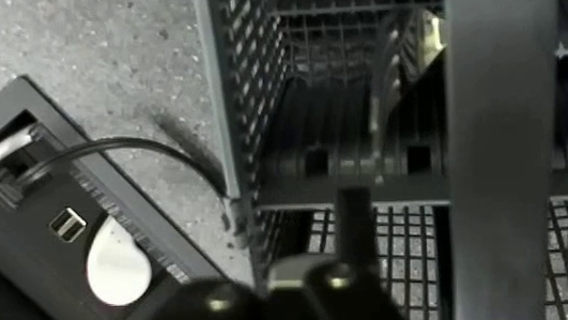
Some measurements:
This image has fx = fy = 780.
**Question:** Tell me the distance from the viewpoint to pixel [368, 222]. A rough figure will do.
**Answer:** 15 cm.

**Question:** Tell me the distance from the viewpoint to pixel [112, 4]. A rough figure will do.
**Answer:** 35 cm.

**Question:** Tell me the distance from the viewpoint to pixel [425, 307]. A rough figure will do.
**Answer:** 28 cm.

